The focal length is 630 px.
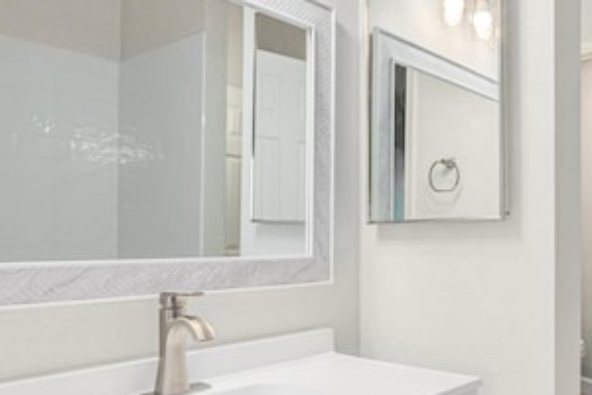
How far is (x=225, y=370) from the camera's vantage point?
1.39 m

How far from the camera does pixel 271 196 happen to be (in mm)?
1549

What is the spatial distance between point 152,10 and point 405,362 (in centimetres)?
99

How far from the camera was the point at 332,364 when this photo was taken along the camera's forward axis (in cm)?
148

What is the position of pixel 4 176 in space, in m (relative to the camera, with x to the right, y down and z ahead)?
(-0.48, -0.03, 1.20)

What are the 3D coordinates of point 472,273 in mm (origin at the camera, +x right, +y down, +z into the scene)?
(415, 178, 1420)

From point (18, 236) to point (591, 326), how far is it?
125 centimetres

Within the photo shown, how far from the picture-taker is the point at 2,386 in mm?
1121

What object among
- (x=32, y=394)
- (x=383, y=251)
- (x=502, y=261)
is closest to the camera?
(x=32, y=394)

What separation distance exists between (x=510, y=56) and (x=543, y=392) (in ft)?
2.45

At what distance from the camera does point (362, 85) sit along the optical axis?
173cm

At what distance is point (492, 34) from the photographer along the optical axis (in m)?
1.38

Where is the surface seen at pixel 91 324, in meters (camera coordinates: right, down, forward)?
(-0.37, 0.24, 1.25)

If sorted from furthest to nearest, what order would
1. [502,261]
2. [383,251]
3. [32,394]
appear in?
[383,251], [502,261], [32,394]

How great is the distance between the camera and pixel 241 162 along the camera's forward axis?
1500 mm

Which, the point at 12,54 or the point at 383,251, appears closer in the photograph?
the point at 12,54

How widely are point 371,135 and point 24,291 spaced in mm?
872

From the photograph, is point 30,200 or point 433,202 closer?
point 30,200

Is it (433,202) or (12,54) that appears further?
(433,202)

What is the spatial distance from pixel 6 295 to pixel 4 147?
0.83 ft

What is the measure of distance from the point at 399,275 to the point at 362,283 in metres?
0.14

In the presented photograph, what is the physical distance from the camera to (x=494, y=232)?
1379mm

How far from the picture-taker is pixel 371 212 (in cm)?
165
